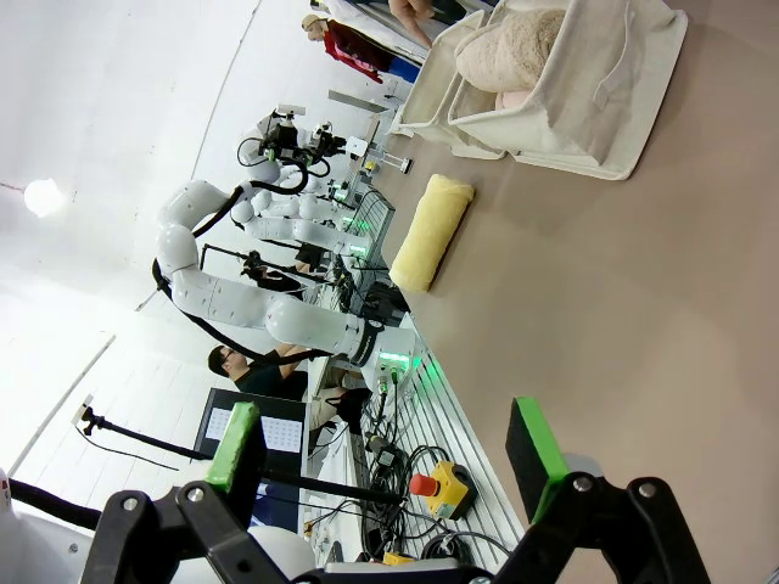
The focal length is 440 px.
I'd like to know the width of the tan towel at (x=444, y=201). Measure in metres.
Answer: 0.072
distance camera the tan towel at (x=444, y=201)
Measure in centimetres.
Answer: 72.6
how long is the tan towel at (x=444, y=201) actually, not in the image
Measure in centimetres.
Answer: 20.7
